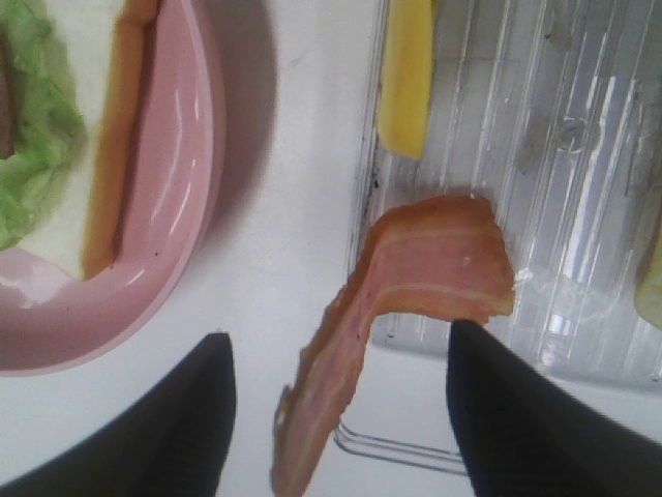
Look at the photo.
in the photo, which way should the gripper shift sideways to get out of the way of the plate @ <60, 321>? right
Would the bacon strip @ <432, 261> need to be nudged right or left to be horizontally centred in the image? left
